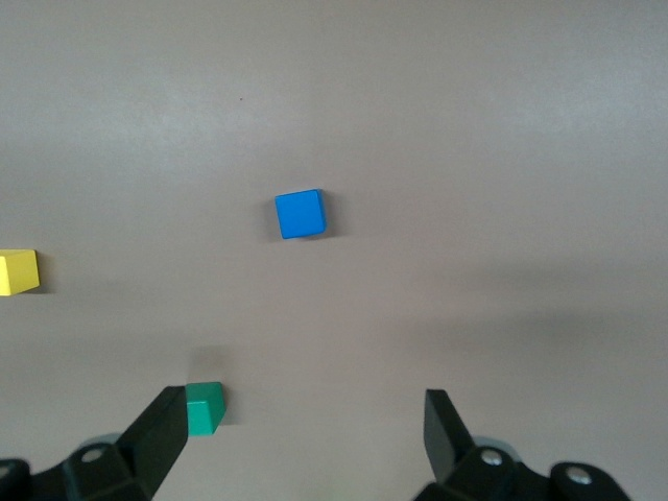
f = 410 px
<question>Coming at the yellow block at (18, 271) from the side opposite the blue block at (301, 214): is that the left or right in the camera image?</question>
<answer>left</answer>
<question>If the arm adds an item to the right end of the row formed by the yellow block at (18, 271) and the blue block at (301, 214), which one does it go next to, the blue block at (301, 214) or the yellow block at (18, 271)?</question>
<answer>the blue block</answer>
<question>Splitting the photo down the middle, which half would be wrong to throw away if the green cube at (206, 408) is needed, right or left?</question>
<answer>left</answer>
<question>With y pointing up, when moving the mouse from the green cube at (206, 408) to the yellow block at (18, 271), is the vertical offset negative or positive?</question>
<answer>positive</answer>
